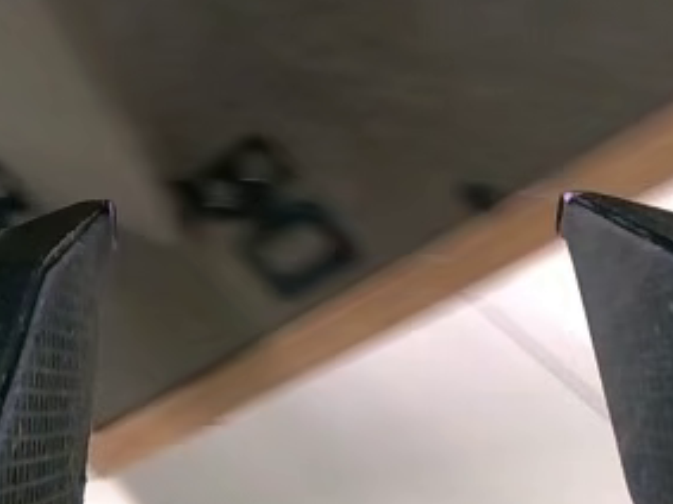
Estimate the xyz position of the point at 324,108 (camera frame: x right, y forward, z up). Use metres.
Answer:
(-0.002, 0.147, 0.023)

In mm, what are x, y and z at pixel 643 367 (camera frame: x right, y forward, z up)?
(27, 89, -10)

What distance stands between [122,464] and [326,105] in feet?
0.332

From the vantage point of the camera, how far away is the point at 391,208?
0.155 metres

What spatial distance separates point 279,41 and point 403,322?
0.180 ft

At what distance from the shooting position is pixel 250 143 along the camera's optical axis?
0.155 meters

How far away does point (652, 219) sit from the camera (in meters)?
0.092

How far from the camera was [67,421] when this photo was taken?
3.11 inches

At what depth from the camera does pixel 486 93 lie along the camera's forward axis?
13.8 cm

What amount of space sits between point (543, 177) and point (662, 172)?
0.054 feet

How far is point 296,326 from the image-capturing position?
174 millimetres

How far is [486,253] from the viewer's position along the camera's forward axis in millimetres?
153

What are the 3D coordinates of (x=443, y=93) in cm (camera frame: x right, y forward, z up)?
(1.6, 14.0, 2.4)

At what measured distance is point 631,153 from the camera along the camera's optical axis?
135mm

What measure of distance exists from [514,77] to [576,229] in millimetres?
35

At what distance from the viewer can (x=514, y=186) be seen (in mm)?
145
